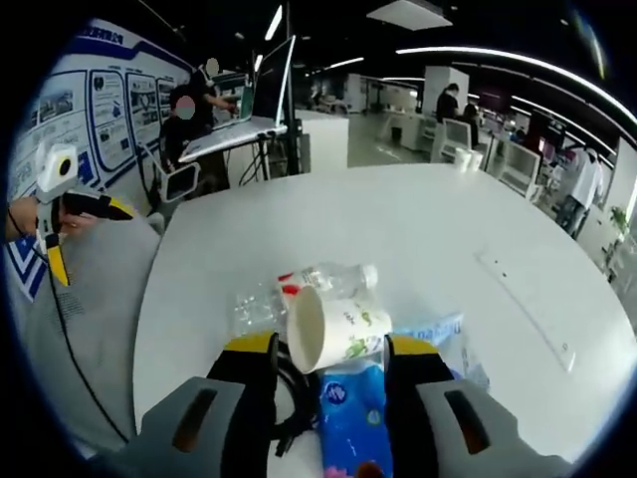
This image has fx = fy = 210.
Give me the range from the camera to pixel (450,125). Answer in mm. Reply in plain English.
It's roughly 2040mm from the lens.
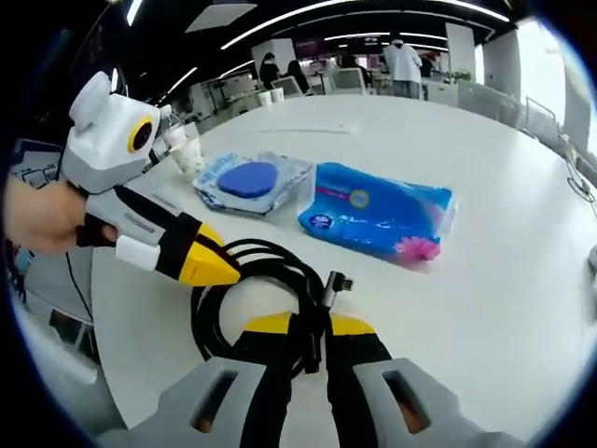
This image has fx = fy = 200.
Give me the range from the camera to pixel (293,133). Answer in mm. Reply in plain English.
It's roughly 424mm from the lens.
